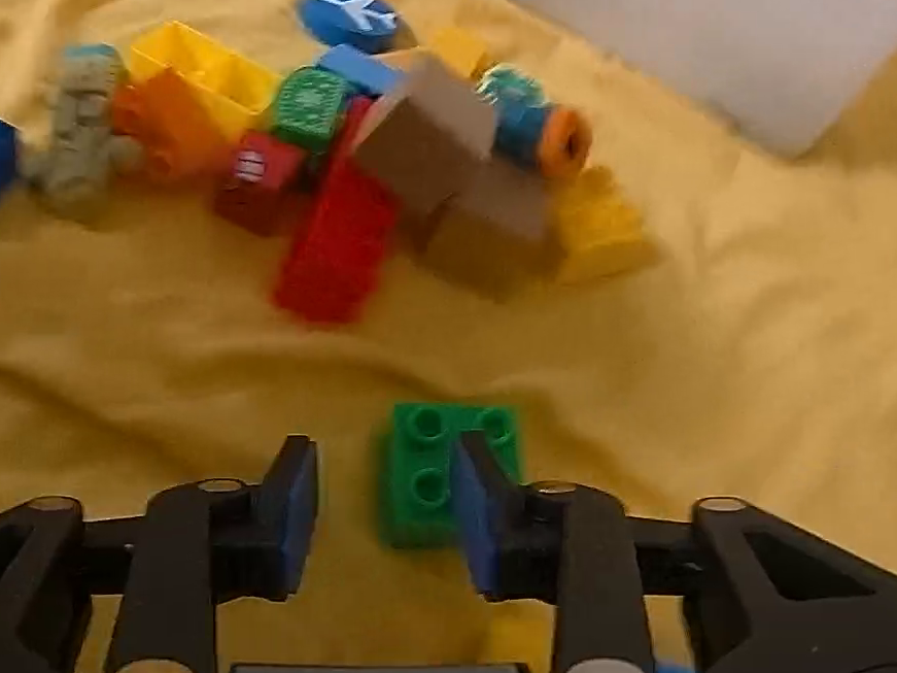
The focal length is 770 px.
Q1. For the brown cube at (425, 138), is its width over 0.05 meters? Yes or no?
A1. no

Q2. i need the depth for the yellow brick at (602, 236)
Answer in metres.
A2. approx. 0.234 meters

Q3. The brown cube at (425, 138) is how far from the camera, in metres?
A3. approx. 0.204 meters

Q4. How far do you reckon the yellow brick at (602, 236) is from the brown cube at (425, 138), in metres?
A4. approx. 0.069 meters

